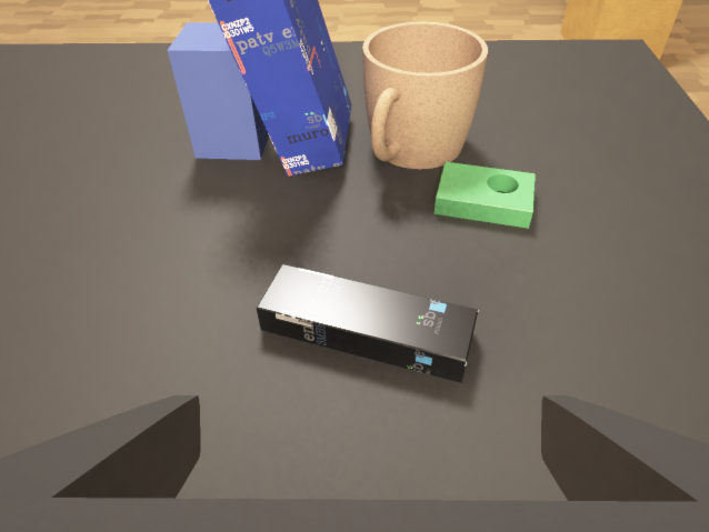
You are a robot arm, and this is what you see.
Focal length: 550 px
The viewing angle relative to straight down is 45°.
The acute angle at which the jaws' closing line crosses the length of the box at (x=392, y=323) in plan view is 18°.
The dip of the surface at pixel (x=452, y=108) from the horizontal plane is 87°.
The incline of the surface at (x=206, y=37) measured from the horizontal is 0°.
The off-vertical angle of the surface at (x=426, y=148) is 9°.
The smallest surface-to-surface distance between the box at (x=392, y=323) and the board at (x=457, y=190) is 3.9 inches.
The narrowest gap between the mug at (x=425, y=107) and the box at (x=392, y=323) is 4.5 inches.
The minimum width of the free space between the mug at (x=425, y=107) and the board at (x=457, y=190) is 0.4 inches.
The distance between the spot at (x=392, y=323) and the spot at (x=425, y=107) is 6.8 inches.
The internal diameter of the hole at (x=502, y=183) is 0.9 inches.
